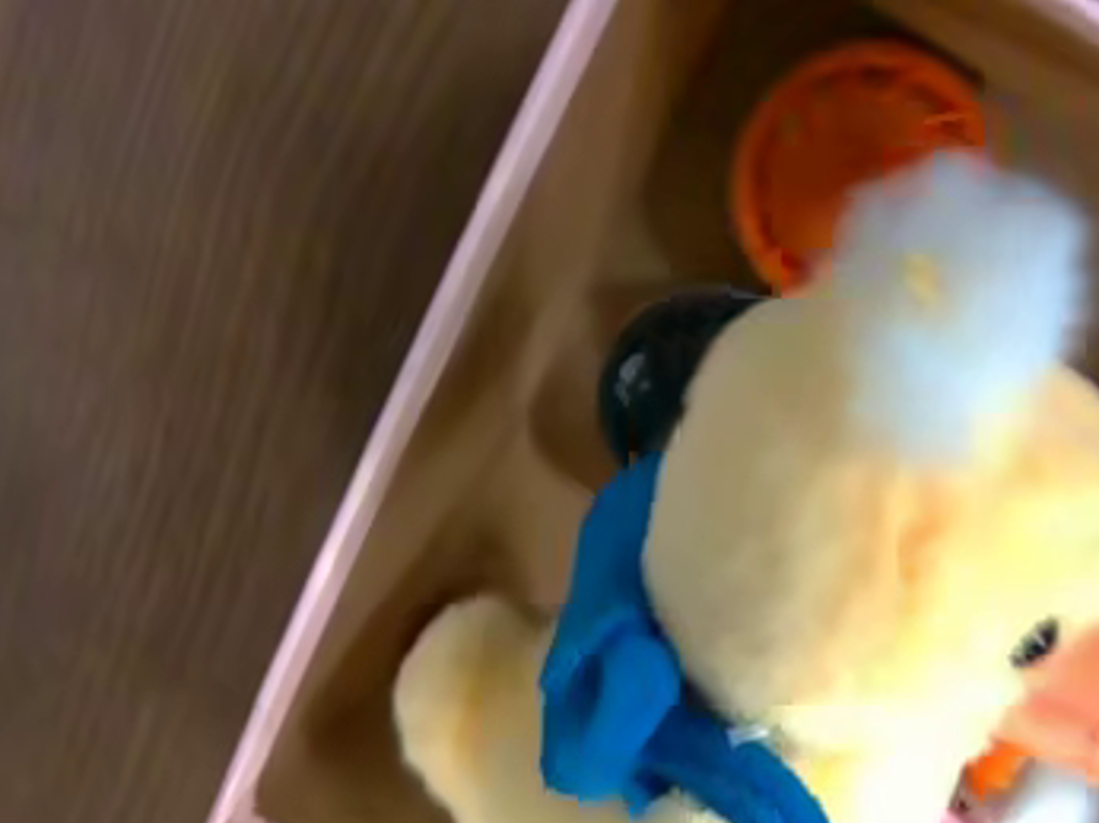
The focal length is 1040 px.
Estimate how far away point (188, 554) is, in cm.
29.1
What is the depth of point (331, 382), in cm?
26.5
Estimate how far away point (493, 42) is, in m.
0.230
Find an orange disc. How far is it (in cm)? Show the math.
Location: (875, 106)
Edge pixels: (737, 223), (943, 64)
Size in pixels = √((943 − 737)² + (223 − 64)²) = 260 px
Actual size ≈ 5.0 cm
Depth = focal length × actual size ÷ size in pixels = 1040 × 5.0 ÷ 260 = 20.0 cm
